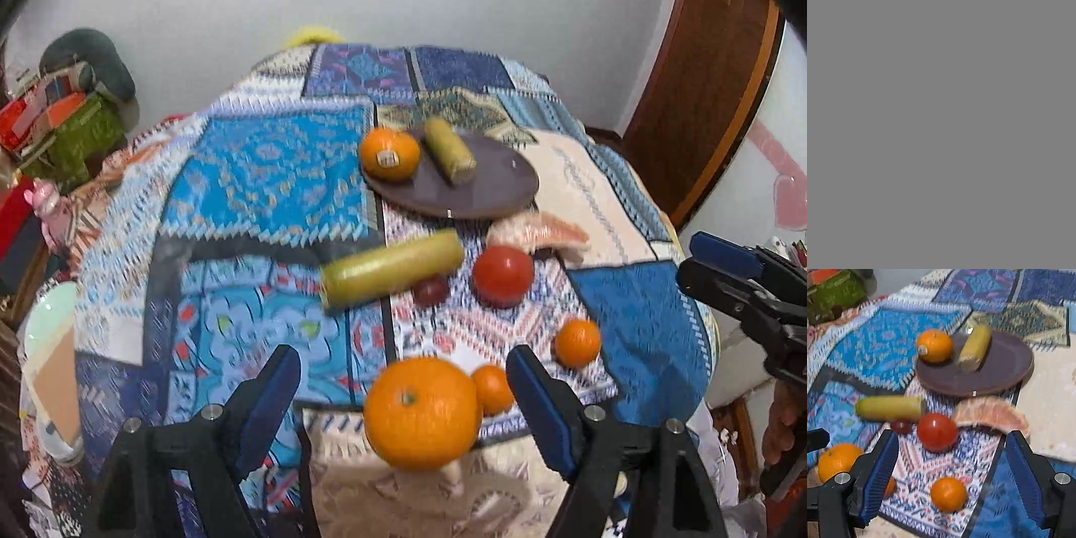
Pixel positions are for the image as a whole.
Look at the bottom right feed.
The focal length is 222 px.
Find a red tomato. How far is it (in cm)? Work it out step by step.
Position in the image: (937, 432)
Edges: (917, 433), (958, 433)
Apparent size = 958 - 917 = 41 px
True size ~ 4.8 cm
Depth = focal length * true size / apparent size = 222 * 4.8 / 41 = 26.0 cm
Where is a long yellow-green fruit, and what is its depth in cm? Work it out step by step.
Position in the image: (891, 408)
Edges: (890, 422), (891, 395)
Apparent size = sqrt((891 - 890)**2 + (422 - 395)**2) = 27 px
True size ~ 3.8 cm
Depth = focal length * true size / apparent size = 222 * 3.8 / 27 = 31.2 cm
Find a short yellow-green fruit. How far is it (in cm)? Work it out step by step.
Position in the image: (975, 348)
Edges: (964, 343), (986, 354)
Apparent size = sqrt((986 - 964)**2 + (354 - 343)**2) = 25 px
True size ~ 3.8 cm
Depth = focal length * true size / apparent size = 222 * 3.8 / 25 = 33.7 cm
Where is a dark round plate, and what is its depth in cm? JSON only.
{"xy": [1004, 366], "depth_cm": 34.6}
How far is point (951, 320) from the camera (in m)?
0.481
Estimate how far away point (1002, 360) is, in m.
0.360
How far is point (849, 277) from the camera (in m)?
1.413
